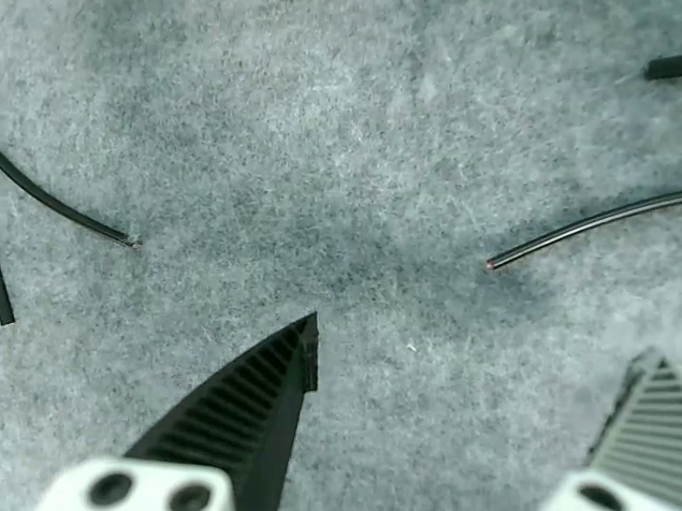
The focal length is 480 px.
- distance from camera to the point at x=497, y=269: 14.0cm.
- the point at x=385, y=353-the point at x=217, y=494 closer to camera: The point at x=217, y=494.
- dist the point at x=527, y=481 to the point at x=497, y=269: 6.4cm.
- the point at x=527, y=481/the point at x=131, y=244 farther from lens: The point at x=131, y=244.
